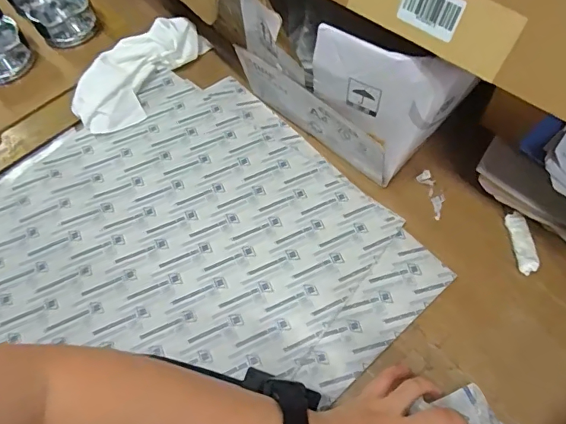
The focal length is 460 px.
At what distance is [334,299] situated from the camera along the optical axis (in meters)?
0.49

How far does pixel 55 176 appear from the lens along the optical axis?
1.923 ft

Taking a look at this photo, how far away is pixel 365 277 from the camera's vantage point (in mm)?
501

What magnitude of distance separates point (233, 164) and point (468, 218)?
0.29m

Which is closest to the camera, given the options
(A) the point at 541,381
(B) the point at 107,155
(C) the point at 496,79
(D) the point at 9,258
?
(C) the point at 496,79

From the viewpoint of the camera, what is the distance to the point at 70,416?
1.020 feet

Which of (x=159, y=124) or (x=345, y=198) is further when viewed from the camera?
(x=159, y=124)

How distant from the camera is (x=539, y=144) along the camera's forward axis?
17.25 inches

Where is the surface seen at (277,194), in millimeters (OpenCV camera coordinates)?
(-6, -21, 557)

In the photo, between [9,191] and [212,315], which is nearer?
[212,315]

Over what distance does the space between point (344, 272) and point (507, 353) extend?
18.6cm

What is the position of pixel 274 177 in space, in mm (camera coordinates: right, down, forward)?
(-9, -42, 568)

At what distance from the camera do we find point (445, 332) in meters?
0.48

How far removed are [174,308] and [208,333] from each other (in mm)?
48

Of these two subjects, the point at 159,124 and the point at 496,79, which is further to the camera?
the point at 159,124

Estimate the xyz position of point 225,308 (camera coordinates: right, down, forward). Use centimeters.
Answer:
(-6.0, 10.3, 50.0)

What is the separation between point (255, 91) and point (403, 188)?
24.8 centimetres

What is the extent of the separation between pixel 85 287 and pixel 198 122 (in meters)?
0.24

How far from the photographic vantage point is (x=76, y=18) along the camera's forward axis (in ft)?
2.21

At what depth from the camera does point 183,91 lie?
0.64m

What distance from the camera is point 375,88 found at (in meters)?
0.43

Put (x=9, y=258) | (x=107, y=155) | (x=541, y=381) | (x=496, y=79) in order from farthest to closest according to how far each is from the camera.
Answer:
(x=107, y=155) → (x=9, y=258) → (x=541, y=381) → (x=496, y=79)

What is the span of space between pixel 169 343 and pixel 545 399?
376mm
